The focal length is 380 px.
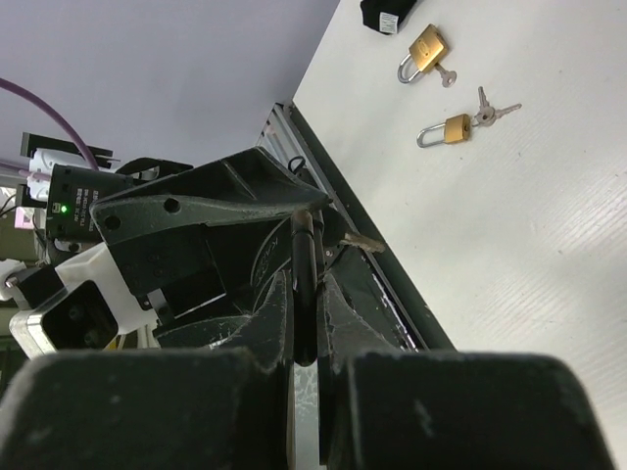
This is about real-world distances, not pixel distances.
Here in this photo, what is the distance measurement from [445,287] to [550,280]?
11.5 centimetres

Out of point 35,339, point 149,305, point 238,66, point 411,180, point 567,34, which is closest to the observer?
point 35,339

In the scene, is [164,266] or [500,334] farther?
[500,334]

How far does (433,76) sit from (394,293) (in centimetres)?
28.3

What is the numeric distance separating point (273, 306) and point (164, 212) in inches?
4.70

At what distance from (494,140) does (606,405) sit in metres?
0.264

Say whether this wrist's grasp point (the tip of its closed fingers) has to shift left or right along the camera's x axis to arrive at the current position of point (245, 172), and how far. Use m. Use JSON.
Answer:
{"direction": "left", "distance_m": 0.038}

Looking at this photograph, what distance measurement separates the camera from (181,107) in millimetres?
763

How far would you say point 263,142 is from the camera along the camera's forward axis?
858 mm

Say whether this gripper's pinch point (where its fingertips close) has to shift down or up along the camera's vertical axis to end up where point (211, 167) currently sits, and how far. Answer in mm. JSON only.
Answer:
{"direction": "up", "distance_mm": 56}

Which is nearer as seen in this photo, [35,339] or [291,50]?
[35,339]

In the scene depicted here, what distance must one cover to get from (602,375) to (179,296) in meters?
0.338

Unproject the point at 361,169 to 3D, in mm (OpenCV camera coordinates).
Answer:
(74, -101, 581)

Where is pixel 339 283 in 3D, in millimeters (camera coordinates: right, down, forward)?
(40, 72, 588)

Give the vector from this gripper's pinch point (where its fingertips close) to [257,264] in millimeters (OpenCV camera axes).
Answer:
(-34, 2, 96)

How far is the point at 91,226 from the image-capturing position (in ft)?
0.861

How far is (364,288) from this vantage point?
0.546 m

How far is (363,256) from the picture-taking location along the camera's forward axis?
1.826ft

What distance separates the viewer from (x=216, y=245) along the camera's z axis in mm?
232

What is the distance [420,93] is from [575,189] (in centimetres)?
23.3

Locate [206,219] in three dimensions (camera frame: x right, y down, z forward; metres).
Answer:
(-0.055, -0.008, 0.196)

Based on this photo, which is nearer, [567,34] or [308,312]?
[308,312]

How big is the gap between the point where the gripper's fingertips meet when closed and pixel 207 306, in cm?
10.9

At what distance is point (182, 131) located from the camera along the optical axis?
0.803 m

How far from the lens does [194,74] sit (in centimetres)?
72.6

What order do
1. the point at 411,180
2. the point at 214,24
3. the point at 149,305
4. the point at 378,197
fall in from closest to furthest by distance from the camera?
the point at 149,305, the point at 411,180, the point at 378,197, the point at 214,24

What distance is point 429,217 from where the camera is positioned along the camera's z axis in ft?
1.540
